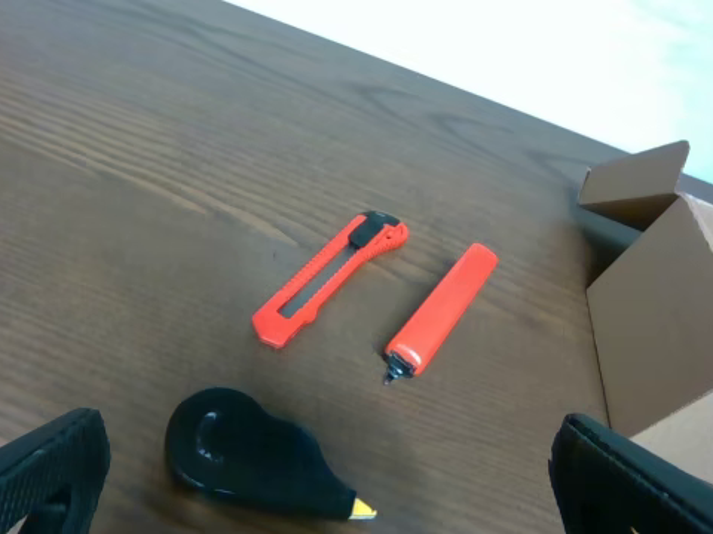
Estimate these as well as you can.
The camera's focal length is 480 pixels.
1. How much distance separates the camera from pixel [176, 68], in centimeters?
41.8cm
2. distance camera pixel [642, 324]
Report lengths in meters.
0.306m
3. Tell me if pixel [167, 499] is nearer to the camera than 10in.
Yes
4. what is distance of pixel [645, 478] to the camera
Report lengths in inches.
2.8in
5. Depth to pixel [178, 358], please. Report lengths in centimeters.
23.8cm
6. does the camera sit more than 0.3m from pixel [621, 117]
Yes
